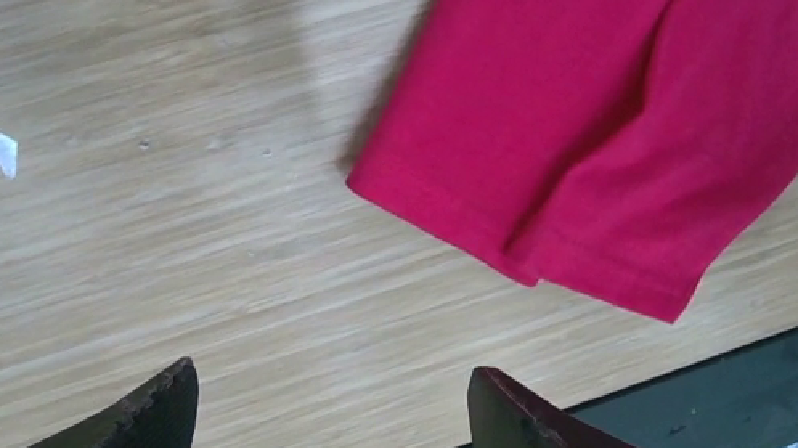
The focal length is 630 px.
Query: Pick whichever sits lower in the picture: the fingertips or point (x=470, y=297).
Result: The fingertips are lower in the picture.
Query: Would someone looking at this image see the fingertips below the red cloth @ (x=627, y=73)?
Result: Yes.
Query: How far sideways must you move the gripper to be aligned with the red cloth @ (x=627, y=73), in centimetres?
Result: Best guess: 11.8 cm to the right.
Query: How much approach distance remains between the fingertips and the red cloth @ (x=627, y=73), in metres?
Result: That'd be 0.151 m.
